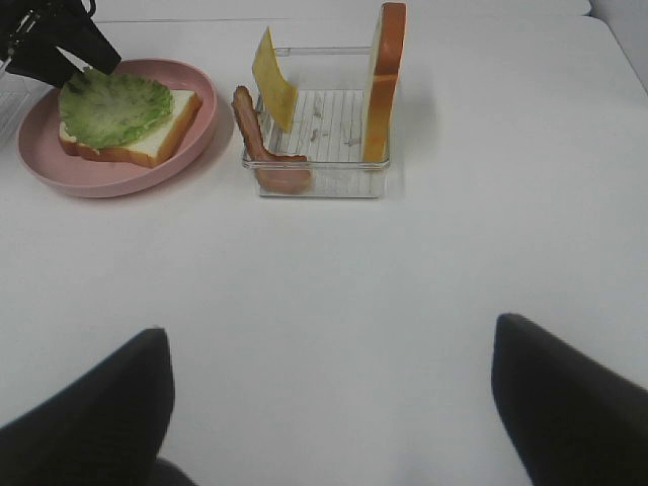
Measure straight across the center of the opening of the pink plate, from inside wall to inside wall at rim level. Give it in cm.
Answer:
19.8 centimeters
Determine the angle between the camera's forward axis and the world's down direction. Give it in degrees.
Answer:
39°
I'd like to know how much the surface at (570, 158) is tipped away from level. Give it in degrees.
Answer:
0°
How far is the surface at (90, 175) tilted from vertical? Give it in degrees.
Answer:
88°
